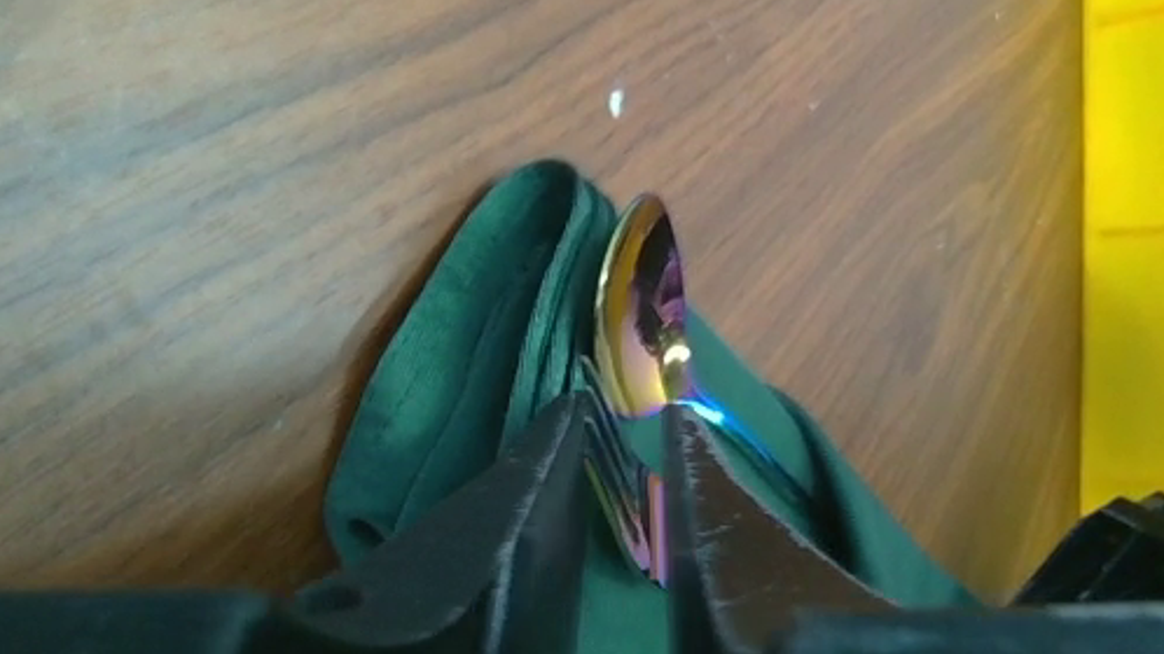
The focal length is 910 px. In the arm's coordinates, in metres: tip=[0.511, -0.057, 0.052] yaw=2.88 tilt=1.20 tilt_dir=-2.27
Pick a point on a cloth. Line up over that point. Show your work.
Cloth: at (496, 332)
Going straight down, the gripper lands at: (502, 418)
Offset right in the image ~ -0.002 m
Offset up in the image ~ 0.016 m
Image right, in the arm's axes = (cos(yaw), sin(yaw)) = (cos(2.88), sin(2.88)) = (-0.966, 0.259)
Image up, in the arm's axes = (-sin(yaw), cos(yaw)) = (-0.259, -0.966)
Move = offset right * image right + offset up * image up = -0.002 * (-0.966, 0.259) + 0.016 * (-0.259, -0.966) = (-0.002, -0.016) m
Goal = tip + move = (0.511, -0.057) + (-0.002, -0.016) = (0.509, -0.073) m
Length of the move = sqrt((-0.002)**2 + (-0.016)**2) = 0.016 m
Lined up before moving (within 0.02 m)? 0.016 < 0.02, so yes
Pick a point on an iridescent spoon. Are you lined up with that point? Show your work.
Iridescent spoon: at (641, 349)
Going straight down, the gripper lands at: (502, 418)
Offset right in the image ~ 0.019 m
Offset up in the image ~ 0.013 m
Image right, in the arm's axes = (cos(yaw), sin(yaw)) = (cos(2.88), sin(2.88)) = (-0.966, 0.259)
Image up, in the arm's axes = (-sin(yaw), cos(yaw)) = (-0.259, -0.966)
Move = offset right * image right + offset up * image up = 0.019 * (-0.966, 0.259) + 0.013 * (-0.259, -0.966) = (-0.022, -0.008) m
Goal = tip + move = (0.511, -0.057) + (-0.022, -0.008) = (0.489, -0.065) m
Length of the move = sqrt((-0.022)**2 + (-0.008)**2) = 0.023 m
Lined up (within 0.02 m)? 0.023 >= 0.02, so no
